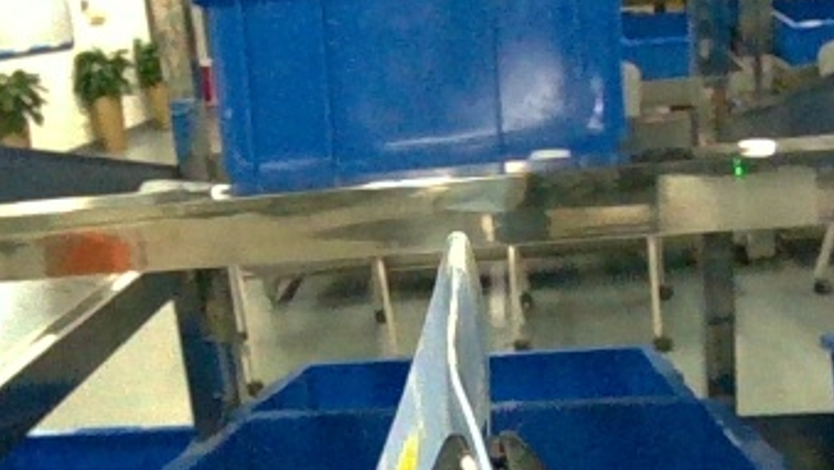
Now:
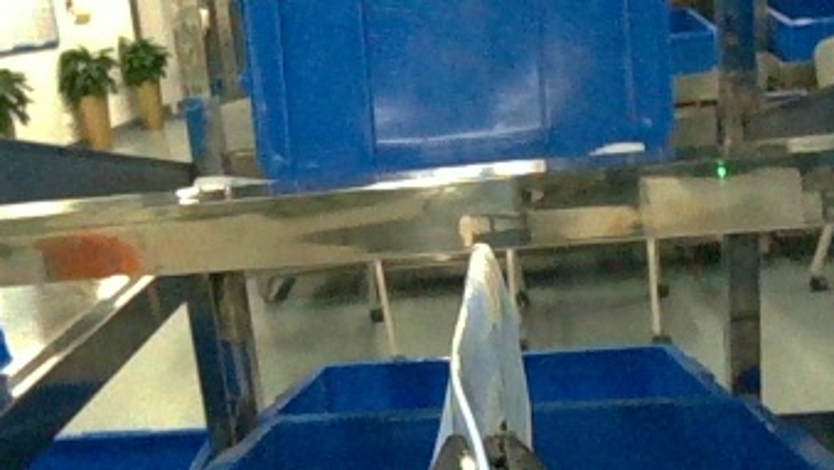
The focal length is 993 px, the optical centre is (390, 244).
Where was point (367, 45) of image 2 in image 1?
[329, 52]
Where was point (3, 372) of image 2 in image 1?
out of view
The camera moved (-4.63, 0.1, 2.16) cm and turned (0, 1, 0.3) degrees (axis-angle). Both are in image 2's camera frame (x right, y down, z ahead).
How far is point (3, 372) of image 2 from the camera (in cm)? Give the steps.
In image 1: out of view, so can't triangulate
Estimated depth ≈ 89.4 cm
